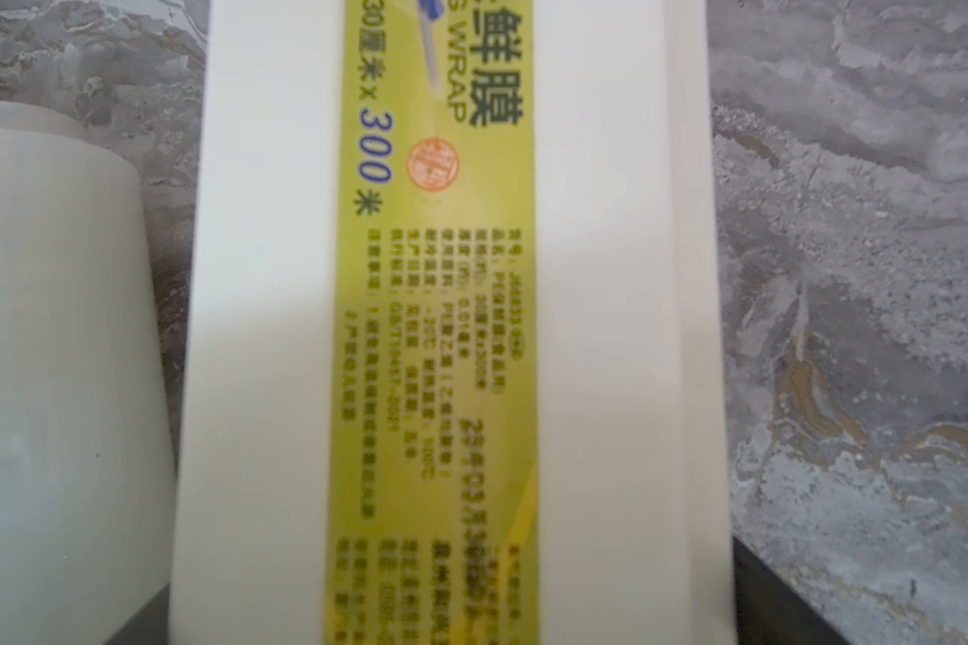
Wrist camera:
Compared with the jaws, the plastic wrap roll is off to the left.
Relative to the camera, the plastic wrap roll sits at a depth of 5.4 in.
